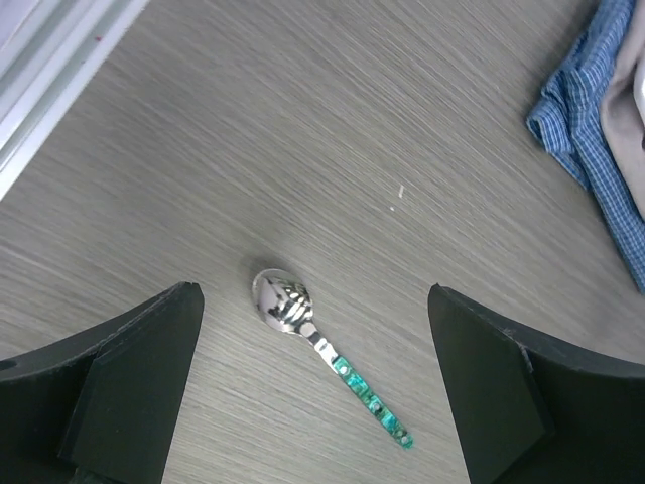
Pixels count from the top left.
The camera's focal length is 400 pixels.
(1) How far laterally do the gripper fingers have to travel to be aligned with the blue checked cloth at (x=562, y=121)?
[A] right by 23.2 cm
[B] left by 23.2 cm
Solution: A
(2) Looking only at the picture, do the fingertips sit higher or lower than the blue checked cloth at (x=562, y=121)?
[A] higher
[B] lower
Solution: B
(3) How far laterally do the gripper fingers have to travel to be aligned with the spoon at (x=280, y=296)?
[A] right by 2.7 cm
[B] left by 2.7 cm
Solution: B
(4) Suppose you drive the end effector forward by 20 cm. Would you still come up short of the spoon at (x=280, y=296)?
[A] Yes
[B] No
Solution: B
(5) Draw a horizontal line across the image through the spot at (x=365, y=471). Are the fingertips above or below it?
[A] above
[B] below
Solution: A
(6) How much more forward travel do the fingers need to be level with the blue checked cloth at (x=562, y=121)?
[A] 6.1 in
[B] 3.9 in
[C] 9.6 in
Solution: C
